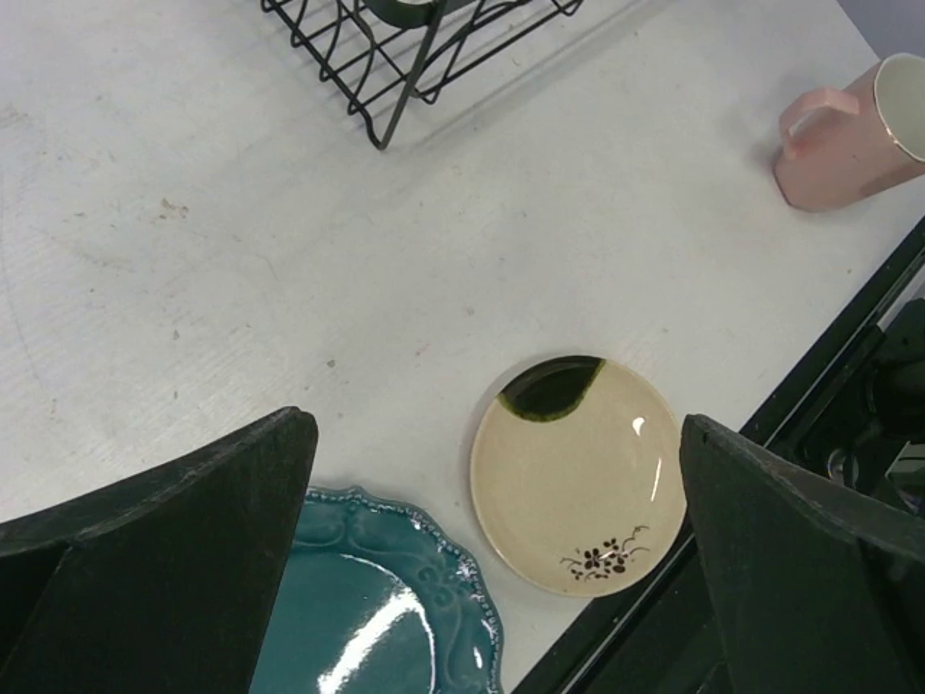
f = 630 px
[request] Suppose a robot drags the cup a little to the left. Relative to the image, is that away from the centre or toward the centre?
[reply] toward the centre
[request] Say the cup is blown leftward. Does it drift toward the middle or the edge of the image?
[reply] the middle
